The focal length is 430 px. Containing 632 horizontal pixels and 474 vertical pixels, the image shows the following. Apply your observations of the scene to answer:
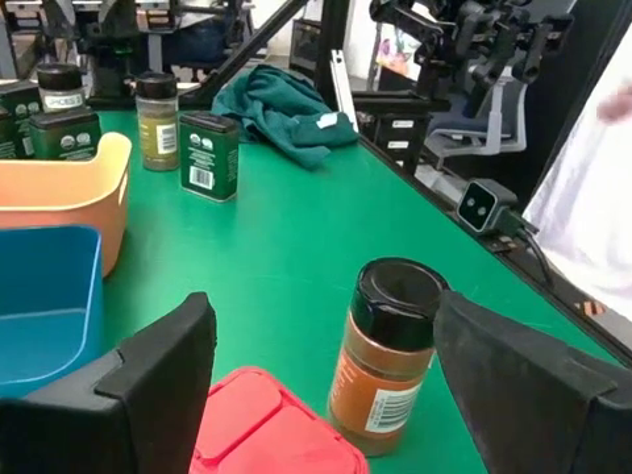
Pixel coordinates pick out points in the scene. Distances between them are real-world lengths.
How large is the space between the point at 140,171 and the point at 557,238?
2.77 metres

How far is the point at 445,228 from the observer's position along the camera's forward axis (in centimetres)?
48.1

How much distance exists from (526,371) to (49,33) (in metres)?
0.58

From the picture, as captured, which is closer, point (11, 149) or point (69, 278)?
point (69, 278)

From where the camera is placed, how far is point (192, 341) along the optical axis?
82 millimetres

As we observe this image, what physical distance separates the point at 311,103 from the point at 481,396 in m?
0.62

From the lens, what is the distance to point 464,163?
2.92 m

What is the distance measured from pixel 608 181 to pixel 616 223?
0.747ft

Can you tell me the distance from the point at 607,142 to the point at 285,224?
8.301 ft

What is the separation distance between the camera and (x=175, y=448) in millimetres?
75

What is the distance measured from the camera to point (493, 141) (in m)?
2.47

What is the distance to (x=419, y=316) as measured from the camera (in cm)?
18.9

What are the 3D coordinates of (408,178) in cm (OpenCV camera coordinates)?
(12.2, -7.8, 57.8)

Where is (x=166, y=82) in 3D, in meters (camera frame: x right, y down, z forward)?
(-0.165, -0.170, 0.458)

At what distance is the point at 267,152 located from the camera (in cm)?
59.6

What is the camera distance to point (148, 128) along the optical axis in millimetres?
476

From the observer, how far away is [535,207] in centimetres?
283.6

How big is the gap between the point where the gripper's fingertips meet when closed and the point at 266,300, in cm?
23.5

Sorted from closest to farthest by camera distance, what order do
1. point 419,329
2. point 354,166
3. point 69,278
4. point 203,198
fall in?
point 419,329 < point 69,278 < point 203,198 < point 354,166

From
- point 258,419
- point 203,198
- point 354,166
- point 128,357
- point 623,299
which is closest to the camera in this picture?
point 128,357

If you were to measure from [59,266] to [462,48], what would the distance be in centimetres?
81.0

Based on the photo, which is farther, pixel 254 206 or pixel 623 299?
pixel 623 299

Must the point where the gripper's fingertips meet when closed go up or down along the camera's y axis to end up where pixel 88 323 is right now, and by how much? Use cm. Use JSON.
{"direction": "down", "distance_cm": 2.3}

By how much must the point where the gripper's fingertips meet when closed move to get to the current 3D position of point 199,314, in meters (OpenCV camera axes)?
(-0.027, -0.004, -0.021)

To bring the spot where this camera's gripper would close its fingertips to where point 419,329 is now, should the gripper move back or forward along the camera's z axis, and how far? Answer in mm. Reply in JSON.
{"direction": "forward", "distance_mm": 82}

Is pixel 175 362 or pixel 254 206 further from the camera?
pixel 254 206

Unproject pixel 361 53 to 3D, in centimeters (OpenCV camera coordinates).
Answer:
(38.9, -160.7, 377.3)
